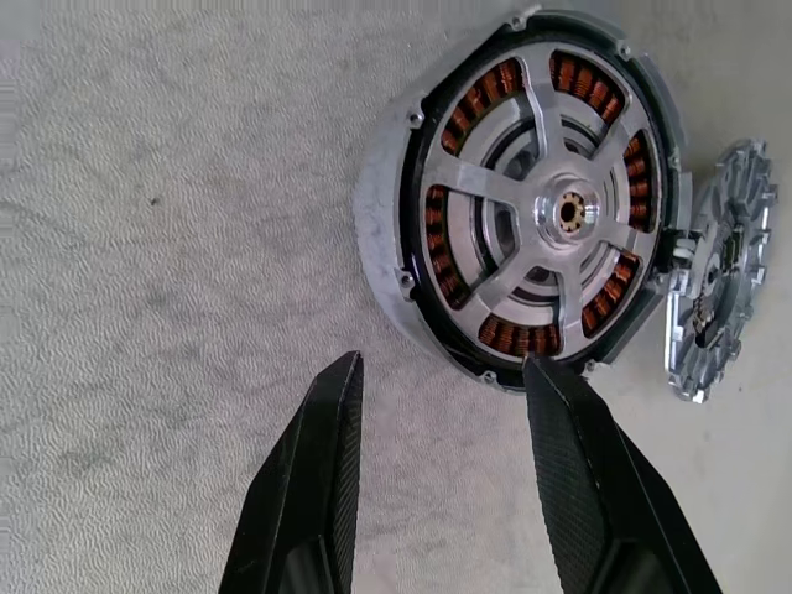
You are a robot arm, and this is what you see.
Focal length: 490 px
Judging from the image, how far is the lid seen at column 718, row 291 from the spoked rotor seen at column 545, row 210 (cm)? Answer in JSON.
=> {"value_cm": 10.4}
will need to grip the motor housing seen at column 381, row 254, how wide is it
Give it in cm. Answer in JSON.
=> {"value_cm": 9.6}
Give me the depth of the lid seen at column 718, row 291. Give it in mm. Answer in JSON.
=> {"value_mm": 183}
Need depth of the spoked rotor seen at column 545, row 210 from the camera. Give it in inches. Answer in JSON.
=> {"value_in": 4.8}
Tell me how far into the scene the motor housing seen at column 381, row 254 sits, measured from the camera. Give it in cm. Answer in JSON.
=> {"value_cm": 11.4}
